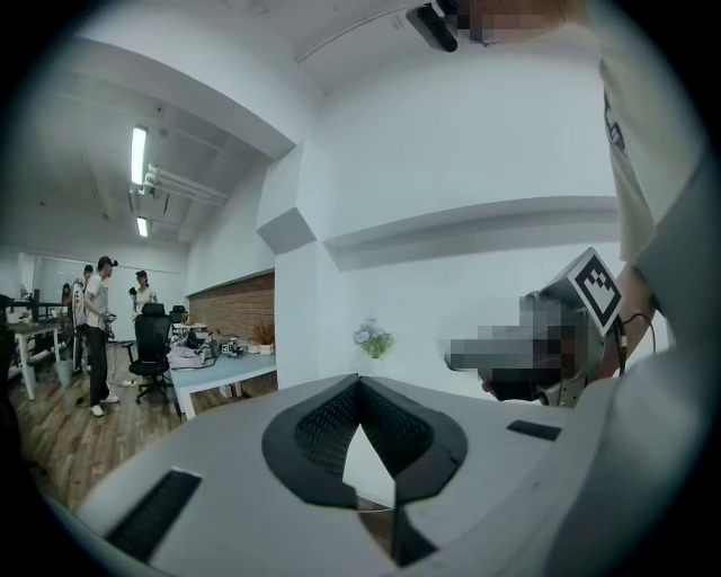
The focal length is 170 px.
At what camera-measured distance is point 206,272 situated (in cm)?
213.9

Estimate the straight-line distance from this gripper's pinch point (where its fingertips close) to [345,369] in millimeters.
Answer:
889

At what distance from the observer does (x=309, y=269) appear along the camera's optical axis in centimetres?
85.6

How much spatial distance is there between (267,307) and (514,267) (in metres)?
1.674

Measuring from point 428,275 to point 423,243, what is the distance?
153 mm

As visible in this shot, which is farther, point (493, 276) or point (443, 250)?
point (443, 250)

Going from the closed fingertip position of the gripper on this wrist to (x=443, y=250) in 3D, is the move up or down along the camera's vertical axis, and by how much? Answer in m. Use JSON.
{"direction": "up", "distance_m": 0.234}

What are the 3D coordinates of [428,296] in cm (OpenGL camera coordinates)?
(30.0, -2.7, -73.7)

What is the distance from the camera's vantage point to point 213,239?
2074mm

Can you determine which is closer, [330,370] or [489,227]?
[489,227]

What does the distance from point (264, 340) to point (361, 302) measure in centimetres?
79.8

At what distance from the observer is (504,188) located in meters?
0.466

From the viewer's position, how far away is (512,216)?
567mm

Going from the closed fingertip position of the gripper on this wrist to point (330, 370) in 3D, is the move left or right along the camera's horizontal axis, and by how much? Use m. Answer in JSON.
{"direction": "left", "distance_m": 0.171}

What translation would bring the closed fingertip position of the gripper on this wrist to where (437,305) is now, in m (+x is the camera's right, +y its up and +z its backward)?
(0.327, -0.013, -0.605)

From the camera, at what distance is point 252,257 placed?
129.8 cm

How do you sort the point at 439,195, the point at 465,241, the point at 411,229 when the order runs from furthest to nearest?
the point at 411,229, the point at 465,241, the point at 439,195

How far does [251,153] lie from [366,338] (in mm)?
2506

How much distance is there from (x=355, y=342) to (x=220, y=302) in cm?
241.0

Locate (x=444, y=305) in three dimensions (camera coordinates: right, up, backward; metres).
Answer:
(0.360, -0.066, -0.701)

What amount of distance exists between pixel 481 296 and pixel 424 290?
9.82 inches

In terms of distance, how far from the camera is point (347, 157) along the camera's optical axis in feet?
2.667

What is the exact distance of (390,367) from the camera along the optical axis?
0.799 m

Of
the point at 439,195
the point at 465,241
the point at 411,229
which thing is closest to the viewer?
the point at 439,195

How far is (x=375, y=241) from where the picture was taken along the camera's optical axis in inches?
34.67

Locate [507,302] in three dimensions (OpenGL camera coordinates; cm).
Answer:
(59.4, -4.8, -57.2)
